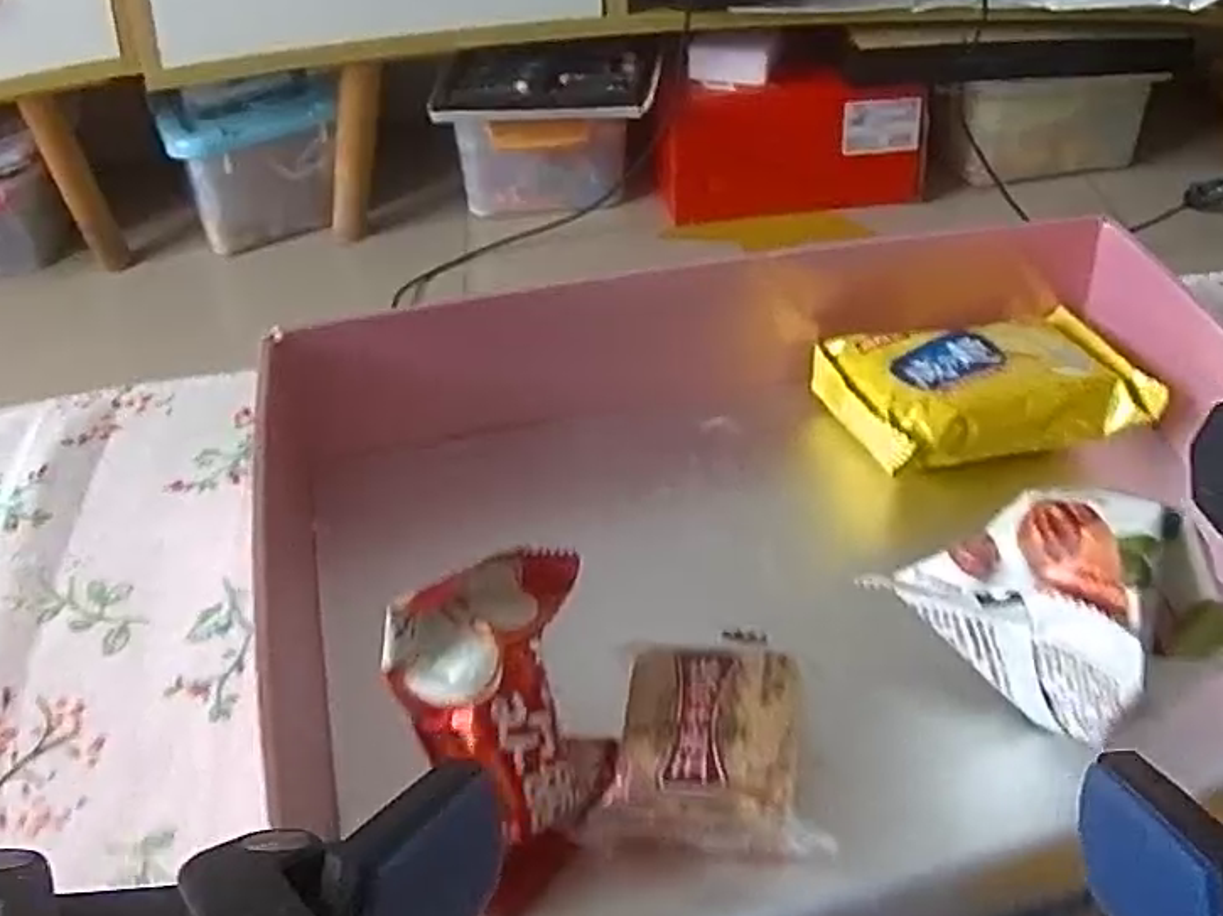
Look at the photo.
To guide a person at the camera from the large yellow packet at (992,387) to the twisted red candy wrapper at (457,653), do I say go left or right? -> Left.
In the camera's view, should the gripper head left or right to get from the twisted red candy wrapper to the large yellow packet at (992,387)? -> Right.
